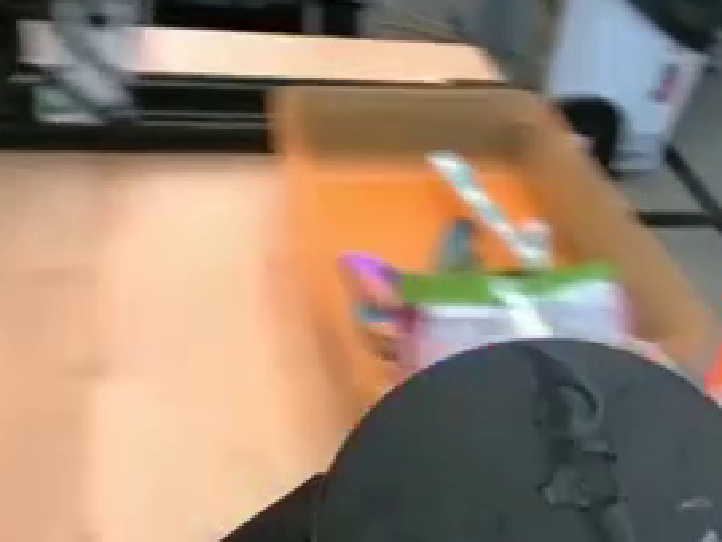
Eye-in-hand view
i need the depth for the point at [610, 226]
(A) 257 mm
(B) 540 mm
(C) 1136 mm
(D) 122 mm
B
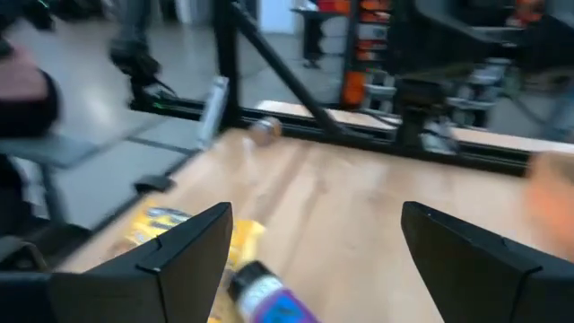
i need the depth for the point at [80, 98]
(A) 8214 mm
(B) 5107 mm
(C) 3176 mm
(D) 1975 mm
C
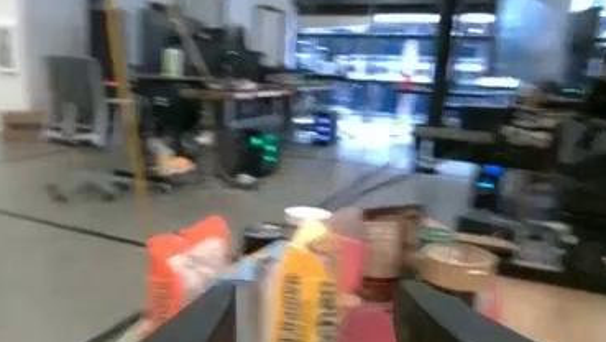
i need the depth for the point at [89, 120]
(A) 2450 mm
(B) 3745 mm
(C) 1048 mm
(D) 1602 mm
B
